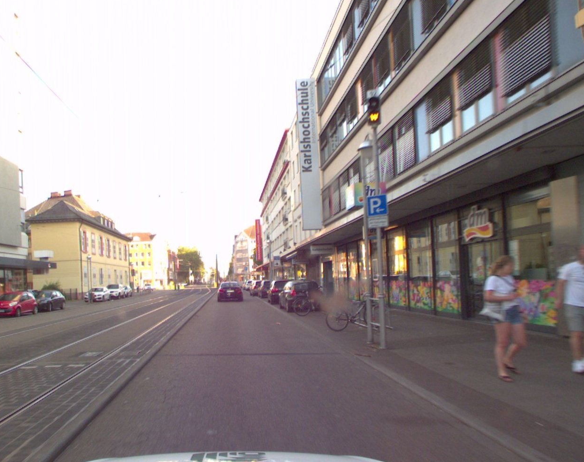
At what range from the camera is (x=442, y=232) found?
15.6 metres

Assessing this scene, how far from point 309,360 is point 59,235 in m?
46.9

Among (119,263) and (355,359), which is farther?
(119,263)

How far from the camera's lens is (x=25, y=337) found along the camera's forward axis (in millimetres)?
12635

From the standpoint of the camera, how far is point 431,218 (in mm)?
15583

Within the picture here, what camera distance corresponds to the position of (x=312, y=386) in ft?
21.5

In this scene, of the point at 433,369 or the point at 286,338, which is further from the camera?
the point at 286,338

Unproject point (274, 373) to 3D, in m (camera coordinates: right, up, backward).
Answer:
(-0.31, -2.34, -7.47)

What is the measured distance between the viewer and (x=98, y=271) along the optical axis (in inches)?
2151

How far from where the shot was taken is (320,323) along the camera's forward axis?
15.7 meters

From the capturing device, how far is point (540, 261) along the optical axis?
1176 centimetres

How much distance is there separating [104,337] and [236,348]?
15.7 ft

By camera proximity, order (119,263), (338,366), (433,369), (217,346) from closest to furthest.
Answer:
(433,369) → (338,366) → (217,346) → (119,263)

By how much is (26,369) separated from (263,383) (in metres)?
4.45

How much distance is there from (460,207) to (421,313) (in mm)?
4292

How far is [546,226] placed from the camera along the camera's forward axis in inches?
412

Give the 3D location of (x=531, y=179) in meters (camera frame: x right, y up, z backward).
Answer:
(4.87, 0.99, -10.59)

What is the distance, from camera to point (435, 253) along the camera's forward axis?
1551 centimetres

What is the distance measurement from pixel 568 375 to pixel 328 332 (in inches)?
267

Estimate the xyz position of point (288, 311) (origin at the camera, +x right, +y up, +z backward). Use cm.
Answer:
(-26, -362, -2070)

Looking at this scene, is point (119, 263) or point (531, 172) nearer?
point (531, 172)

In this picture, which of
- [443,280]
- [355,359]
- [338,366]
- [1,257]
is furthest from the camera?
[1,257]

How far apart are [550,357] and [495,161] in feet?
12.0
